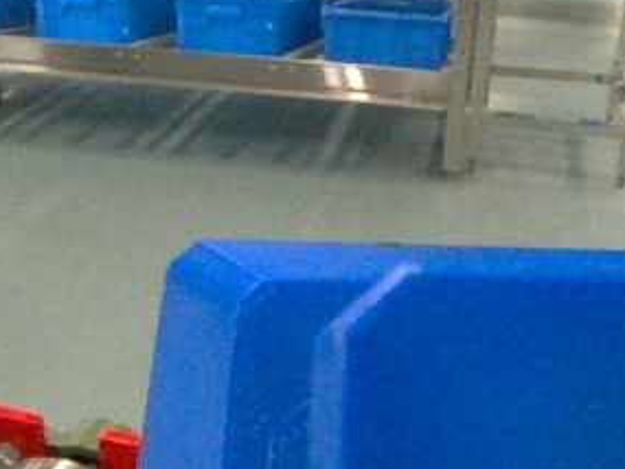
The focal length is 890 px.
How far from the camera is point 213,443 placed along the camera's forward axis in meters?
0.06

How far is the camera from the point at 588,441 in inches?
2.47

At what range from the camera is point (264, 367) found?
0.06 metres

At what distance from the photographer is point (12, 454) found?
0.45 meters

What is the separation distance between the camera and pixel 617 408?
6.3 cm

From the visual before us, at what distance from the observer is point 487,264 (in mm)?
67
